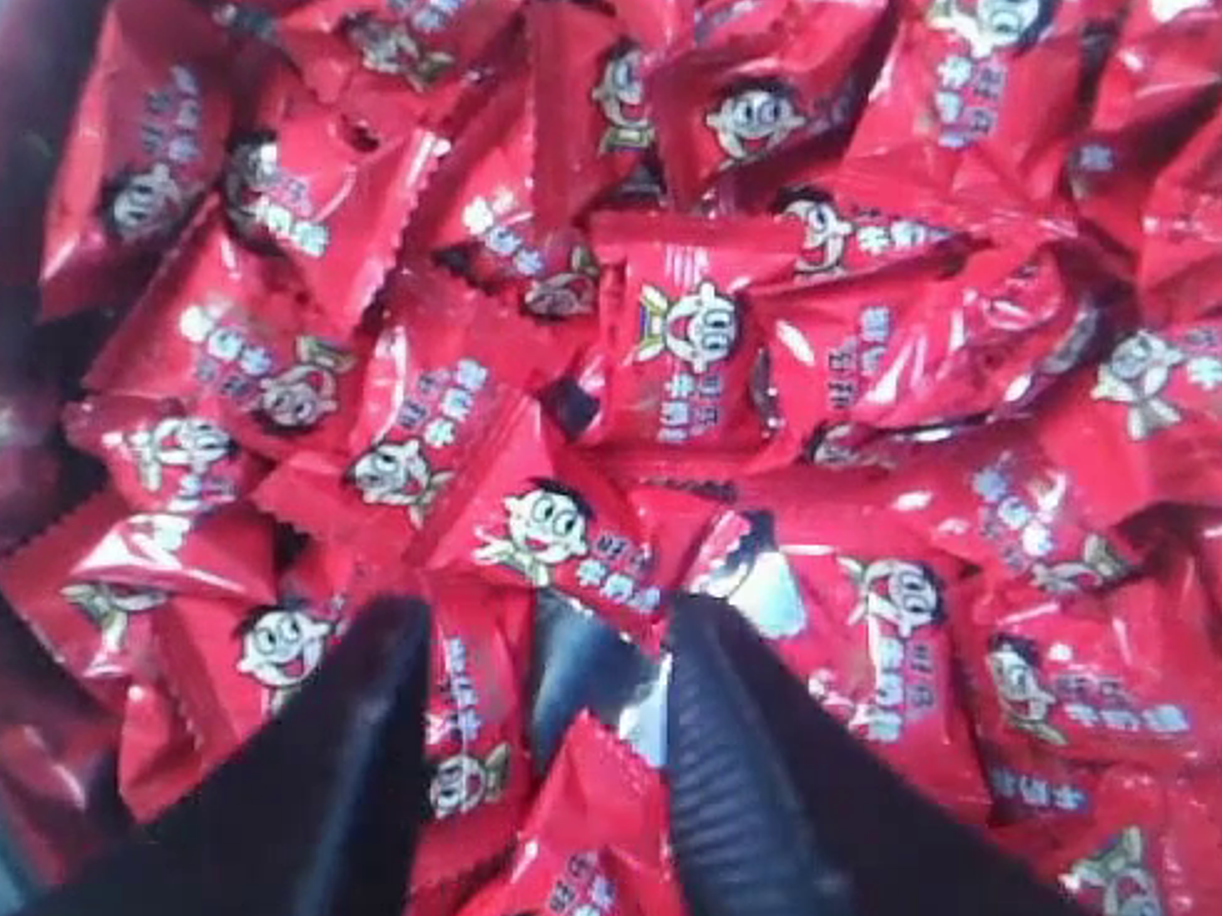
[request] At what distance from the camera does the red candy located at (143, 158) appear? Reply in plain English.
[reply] 0.162 meters from the camera.
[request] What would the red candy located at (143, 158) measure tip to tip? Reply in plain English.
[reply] Somewhere around 0.042 meters.
